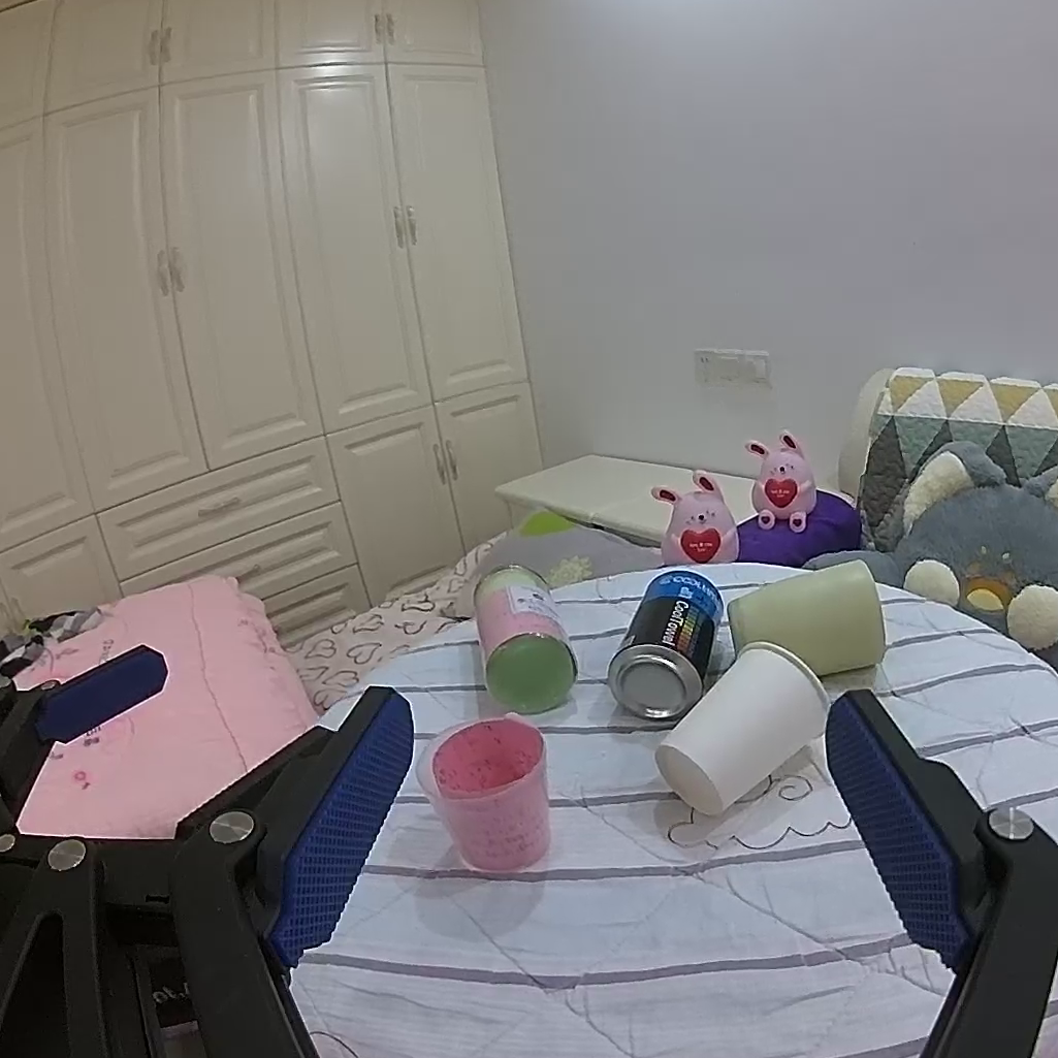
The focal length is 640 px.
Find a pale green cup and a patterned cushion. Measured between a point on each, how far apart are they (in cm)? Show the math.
Pale green cup: at (806, 617), depth ≈ 42.5 cm
Patterned cushion: at (1040, 433), depth ≈ 90.7 cm
Difference across the image ≈ 63.9 cm
Depth difference = 90.7 - 42.5 = 48.2 cm
Straight-line distance = √(difference across the image² + depth difference²) = √(63.9² + 48.2²) = 80.0 cm
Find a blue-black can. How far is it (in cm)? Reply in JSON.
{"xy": [667, 645], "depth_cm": 41.5}
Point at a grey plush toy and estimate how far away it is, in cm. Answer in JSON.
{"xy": [1008, 568], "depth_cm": 81.5}
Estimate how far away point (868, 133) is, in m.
1.077
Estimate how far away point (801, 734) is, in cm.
34.5
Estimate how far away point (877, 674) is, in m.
0.431
